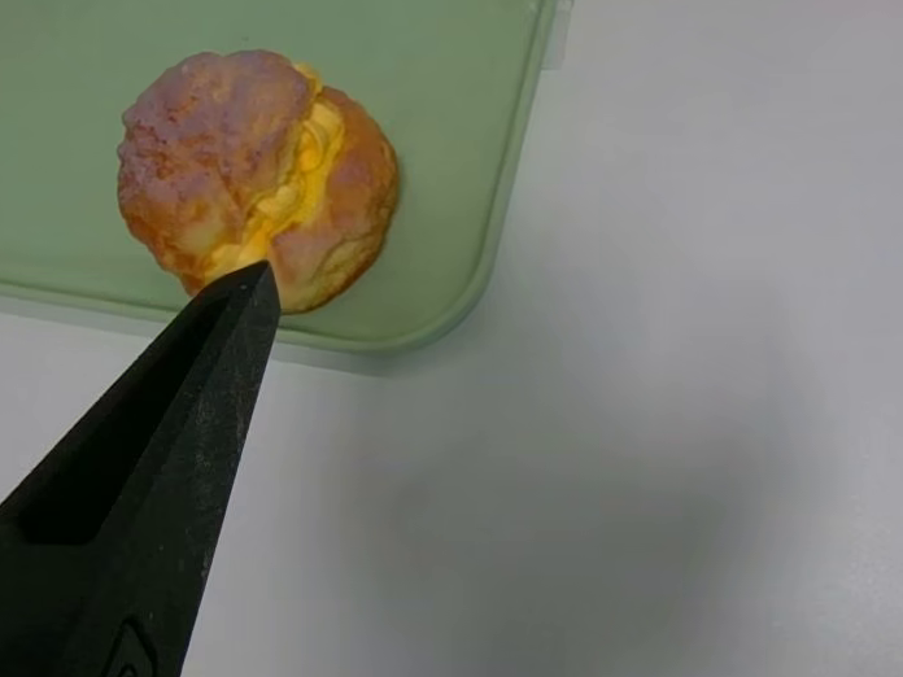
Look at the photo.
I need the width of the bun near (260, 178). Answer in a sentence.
My estimate is 7.5 cm.
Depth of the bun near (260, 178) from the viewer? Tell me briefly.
21.9 cm.
